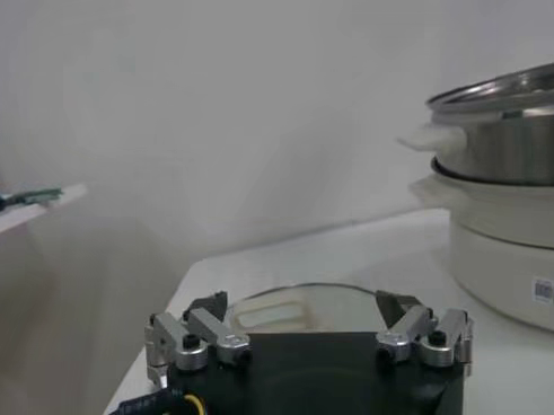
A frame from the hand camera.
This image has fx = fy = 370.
**What distance separates the spot at [420, 81] from the spot at [524, 164] (inches)?**
The real-world distance between the spot at [420, 81] and the spot at [524, 164] is approximately 16 inches.

**The spot at [95, 104] is how far from the camera (inches)?**
From the lens, the spot at [95, 104] is about 27 inches away.

**Tell me which of the spot at [292, 151] and the spot at [47, 308] sits nearer to the lens.**
Depth-wise, of the spot at [292, 151] and the spot at [47, 308], the nearer is the spot at [292, 151].

**How long would a straight line from the spot at [355, 191] to the spot at [292, 151] be (inches)?**
The straight-line distance between the spot at [355, 191] and the spot at [292, 151] is 6 inches.

**Where along the depth axis is the spot at [355, 191], counting from the camera (inches)?**
Relative to the camera, the spot at [355, 191] sits at a depth of 28 inches.

